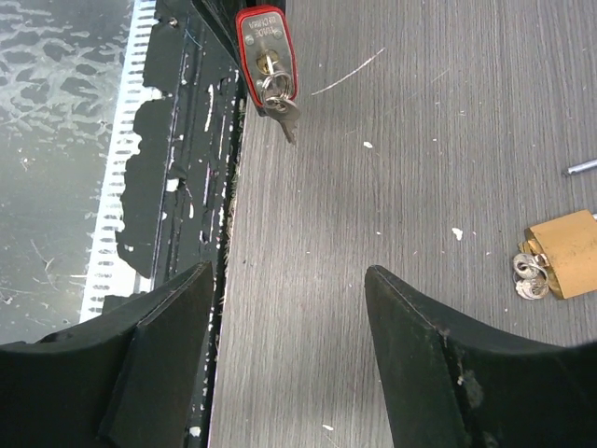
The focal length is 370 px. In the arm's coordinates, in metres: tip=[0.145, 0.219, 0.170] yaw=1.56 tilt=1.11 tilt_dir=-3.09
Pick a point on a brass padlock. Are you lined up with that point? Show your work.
Brass padlock: pixel (564, 240)
Where the gripper would land if lowered straight down: (315, 294)
Offset right in the image ~ 0.186 m
Offset up in the image ~ 0.037 m
Image right, in the arm's axes = (cos(yaw), sin(yaw)) = (cos(1.56), sin(1.56)) = (0.011, 1.000)
Image up, in the arm's axes = (-sin(yaw), cos(yaw)) = (-1.000, 0.011)
Move = offset right * image right + offset up * image up = 0.186 * (0.011, 1.000) + 0.037 * (-1.000, 0.011) = (-0.035, 0.186) m
Goal = tip + move = (0.145, 0.219) + (-0.035, 0.186) = (0.110, 0.405) m
Distance to move = sqrt((-0.035)**2 + 0.186**2) = 0.189 m
Lined up (within 0.02 m)? 0.189 >= 0.02, so no
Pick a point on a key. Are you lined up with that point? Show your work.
Key: pixel (283, 109)
Where the gripper would land if lowered straight down: (315, 294)
Offset right in the image ~ 0.000 m
Offset up in the image ~ 0.061 m
Image right, in the arm's axes = (cos(yaw), sin(yaw)) = (cos(1.56), sin(1.56)) = (0.011, 1.000)
Image up, in the arm's axes = (-sin(yaw), cos(yaw)) = (-1.000, 0.011)
Move = offset right * image right + offset up * image up = 0.000 * (0.011, 1.000) + 0.061 * (-1.000, 0.011) = (-0.061, 0.001) m
Goal = tip + move = (0.145, 0.219) + (-0.061, 0.001) = (0.084, 0.220) m
Distance to move = sqrt((-0.061)**2 + 0.001**2) = 0.061 m
Lined up (within 0.02 m)? 0.061 >= 0.02, so no
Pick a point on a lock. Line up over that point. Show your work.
Lock: pixel (262, 27)
Where the gripper would land if lowered straight down: (315, 294)
Offset right in the image ~ -0.004 m
Offset up in the image ~ 0.081 m
Image right, in the arm's axes = (cos(yaw), sin(yaw)) = (cos(1.56), sin(1.56)) = (0.011, 1.000)
Image up, in the arm's axes = (-sin(yaw), cos(yaw)) = (-1.000, 0.011)
Move = offset right * image right + offset up * image up = -0.004 * (0.011, 1.000) + 0.081 * (-1.000, 0.011) = (-0.081, -0.003) m
Goal = tip + move = (0.145, 0.219) + (-0.081, -0.003) = (0.064, 0.216) m
Distance to move = sqrt((-0.081)**2 + (-0.003)**2) = 0.081 m
Lined up before moving (within 0.02 m)? 0.081 >= 0.02, so no
